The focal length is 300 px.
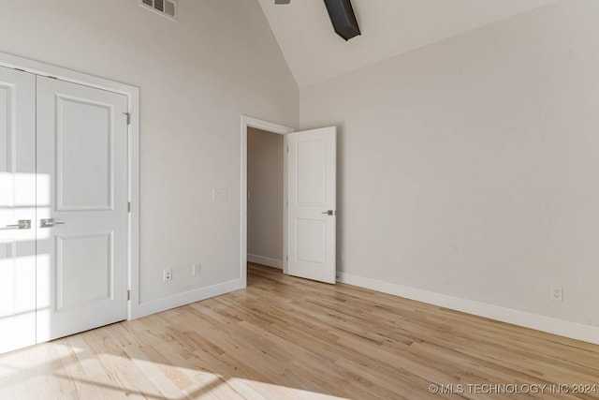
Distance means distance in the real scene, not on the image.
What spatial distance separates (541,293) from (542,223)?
2.19 feet

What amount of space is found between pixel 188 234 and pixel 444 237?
2.92m

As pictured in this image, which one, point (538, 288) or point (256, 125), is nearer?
point (538, 288)

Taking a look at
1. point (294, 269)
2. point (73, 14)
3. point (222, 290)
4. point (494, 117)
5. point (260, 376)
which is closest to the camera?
point (260, 376)

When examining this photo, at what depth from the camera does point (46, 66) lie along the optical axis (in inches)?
97.7

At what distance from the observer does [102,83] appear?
277 centimetres

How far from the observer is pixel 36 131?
2445 millimetres

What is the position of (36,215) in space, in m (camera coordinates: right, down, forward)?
(-2.13, 0.13, 2.46)

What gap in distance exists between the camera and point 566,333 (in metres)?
2.73

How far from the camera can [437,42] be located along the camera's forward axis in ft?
11.4

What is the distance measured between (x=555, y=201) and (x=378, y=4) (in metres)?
2.75

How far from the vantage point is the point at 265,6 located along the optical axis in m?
4.20

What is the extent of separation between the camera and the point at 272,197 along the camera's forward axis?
537cm

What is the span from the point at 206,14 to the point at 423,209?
346cm

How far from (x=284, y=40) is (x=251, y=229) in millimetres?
3256

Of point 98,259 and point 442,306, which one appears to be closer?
point 98,259

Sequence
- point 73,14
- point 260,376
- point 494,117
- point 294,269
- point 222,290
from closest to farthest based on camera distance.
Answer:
point 260,376 → point 73,14 → point 494,117 → point 222,290 → point 294,269

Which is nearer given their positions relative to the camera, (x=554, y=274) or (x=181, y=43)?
(x=554, y=274)

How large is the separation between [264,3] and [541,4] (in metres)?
3.18

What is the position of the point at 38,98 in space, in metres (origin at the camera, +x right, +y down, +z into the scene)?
(-2.12, -0.82, 2.46)

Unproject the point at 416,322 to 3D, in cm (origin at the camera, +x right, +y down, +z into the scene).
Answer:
(116, 121, 299)

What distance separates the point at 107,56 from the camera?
2.82m

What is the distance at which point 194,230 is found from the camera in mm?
3510
